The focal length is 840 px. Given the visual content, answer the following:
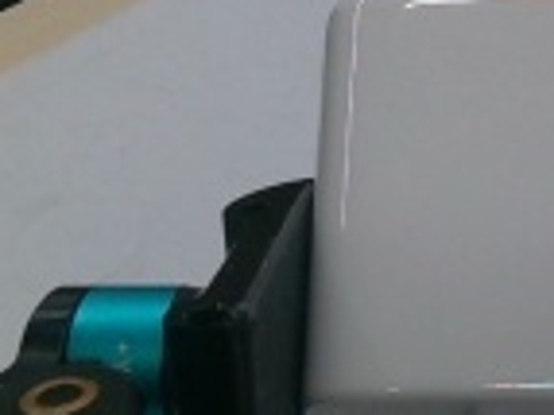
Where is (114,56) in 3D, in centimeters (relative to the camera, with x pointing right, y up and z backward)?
(-7.1, 6.9, -40.9)

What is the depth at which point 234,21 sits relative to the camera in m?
0.414

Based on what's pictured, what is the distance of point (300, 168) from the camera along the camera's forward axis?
1.086 ft

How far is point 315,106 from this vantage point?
357 mm

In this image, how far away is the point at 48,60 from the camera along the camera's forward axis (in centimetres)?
41.5

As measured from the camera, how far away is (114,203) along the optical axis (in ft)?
1.100

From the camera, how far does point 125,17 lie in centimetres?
43.2

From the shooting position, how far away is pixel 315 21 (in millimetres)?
403

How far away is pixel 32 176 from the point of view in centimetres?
35.5

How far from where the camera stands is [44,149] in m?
0.366
